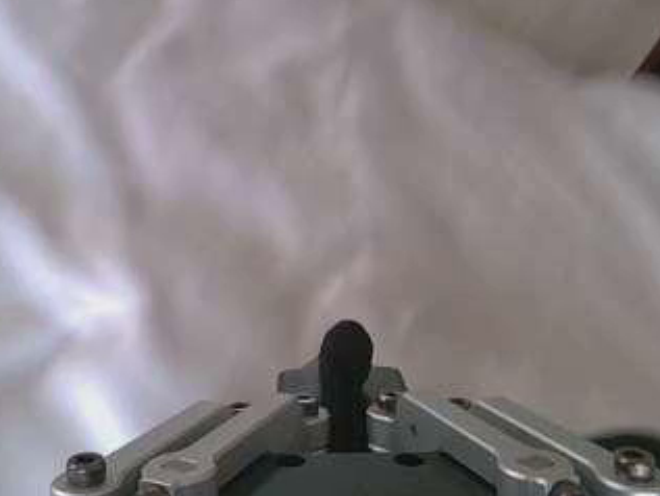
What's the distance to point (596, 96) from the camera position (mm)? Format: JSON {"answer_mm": 1728}
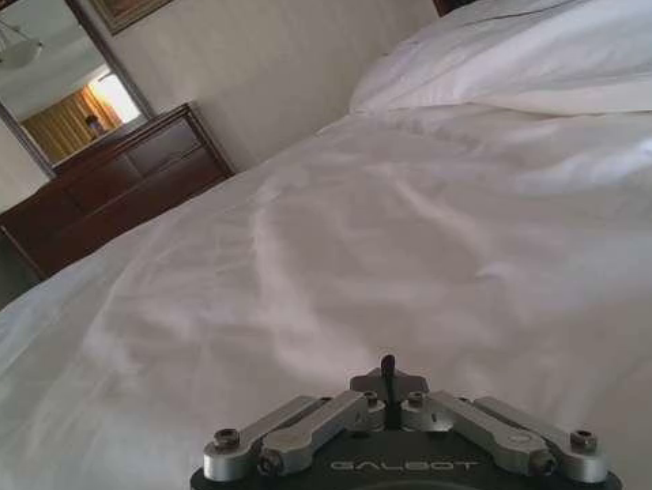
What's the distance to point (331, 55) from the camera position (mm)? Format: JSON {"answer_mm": 3224}
